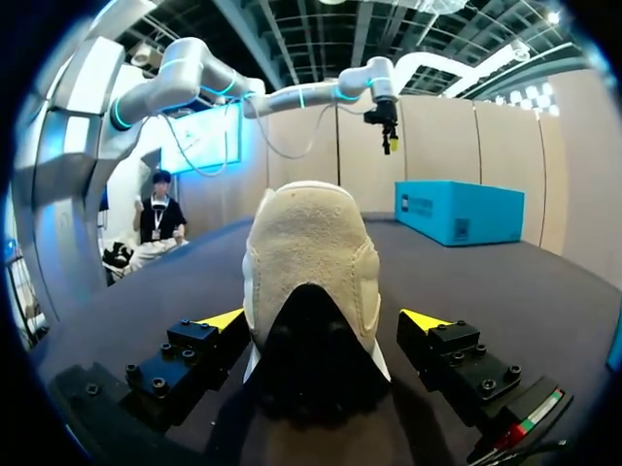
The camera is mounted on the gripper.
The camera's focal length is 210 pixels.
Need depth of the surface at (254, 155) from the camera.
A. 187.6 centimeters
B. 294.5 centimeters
A
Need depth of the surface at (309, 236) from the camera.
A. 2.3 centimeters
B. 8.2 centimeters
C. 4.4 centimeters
B
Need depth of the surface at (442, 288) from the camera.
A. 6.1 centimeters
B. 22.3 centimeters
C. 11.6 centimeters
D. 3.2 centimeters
B
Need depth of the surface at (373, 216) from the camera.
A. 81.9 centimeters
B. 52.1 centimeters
A
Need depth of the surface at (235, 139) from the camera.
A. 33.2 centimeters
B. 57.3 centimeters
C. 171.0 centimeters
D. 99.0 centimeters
C
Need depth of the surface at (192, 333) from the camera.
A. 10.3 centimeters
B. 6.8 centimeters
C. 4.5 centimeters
B
